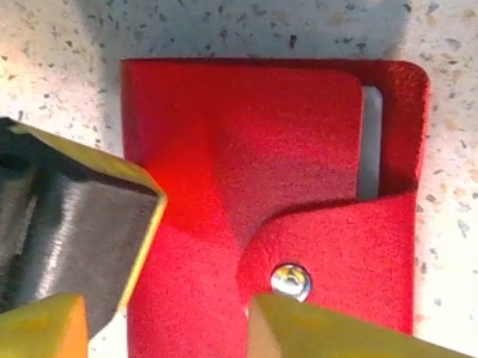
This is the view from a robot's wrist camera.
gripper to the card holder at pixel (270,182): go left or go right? Looks like right.
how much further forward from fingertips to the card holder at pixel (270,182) Looks like 4.9 cm.
